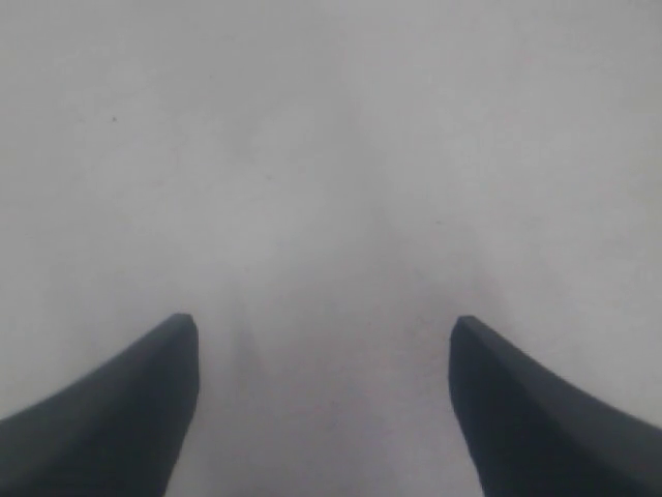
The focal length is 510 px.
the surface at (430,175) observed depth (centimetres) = 18
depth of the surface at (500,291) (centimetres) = 17
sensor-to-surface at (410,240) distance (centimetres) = 18
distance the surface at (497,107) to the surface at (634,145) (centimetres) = 5
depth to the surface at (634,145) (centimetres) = 18
